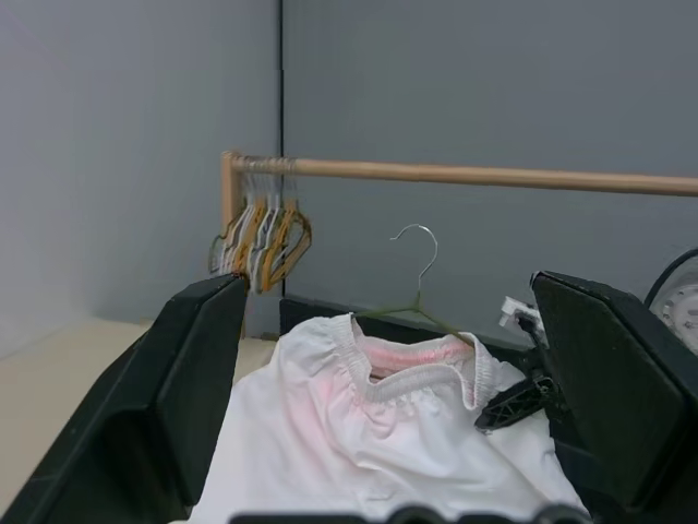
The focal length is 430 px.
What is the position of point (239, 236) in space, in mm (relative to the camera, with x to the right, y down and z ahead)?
(-162, -40, 660)

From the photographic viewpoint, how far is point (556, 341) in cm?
9.7

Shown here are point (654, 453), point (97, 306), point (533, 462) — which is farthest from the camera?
point (97, 306)

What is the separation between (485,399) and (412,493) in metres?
0.102

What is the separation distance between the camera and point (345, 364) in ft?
1.367

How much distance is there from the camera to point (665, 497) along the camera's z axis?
0.064m

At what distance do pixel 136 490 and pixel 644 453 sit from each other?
0.256 feet

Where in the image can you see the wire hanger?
[417,306]

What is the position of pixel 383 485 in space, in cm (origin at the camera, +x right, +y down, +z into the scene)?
(3.3, 19.3, 36.8)

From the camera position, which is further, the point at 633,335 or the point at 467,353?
the point at 467,353

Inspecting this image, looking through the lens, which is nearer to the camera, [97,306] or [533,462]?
[533,462]

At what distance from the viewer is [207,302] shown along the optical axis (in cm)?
8.0

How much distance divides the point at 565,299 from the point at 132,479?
0.286ft

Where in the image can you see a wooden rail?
(490, 171)

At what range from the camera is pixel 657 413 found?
2.50 inches

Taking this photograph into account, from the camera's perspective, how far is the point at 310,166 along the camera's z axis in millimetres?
677

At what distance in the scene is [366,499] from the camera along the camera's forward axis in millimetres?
366

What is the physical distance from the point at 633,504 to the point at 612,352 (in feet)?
0.082

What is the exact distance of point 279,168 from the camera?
68.0 centimetres
